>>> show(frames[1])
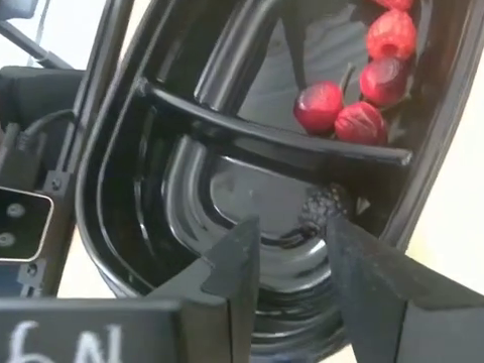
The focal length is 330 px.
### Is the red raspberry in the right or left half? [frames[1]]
right

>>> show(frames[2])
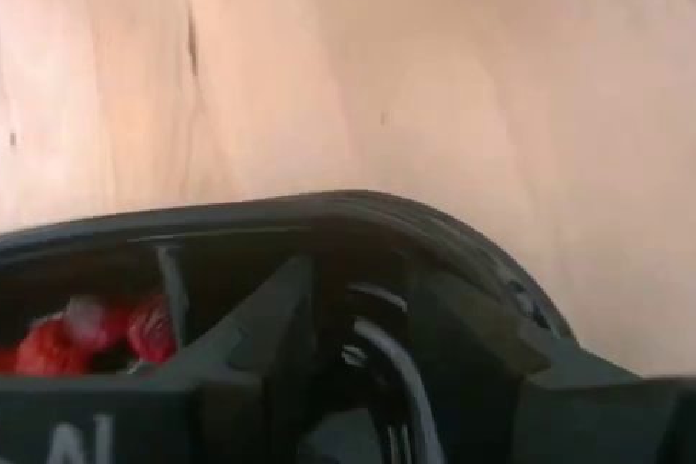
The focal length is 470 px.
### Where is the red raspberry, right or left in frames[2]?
left

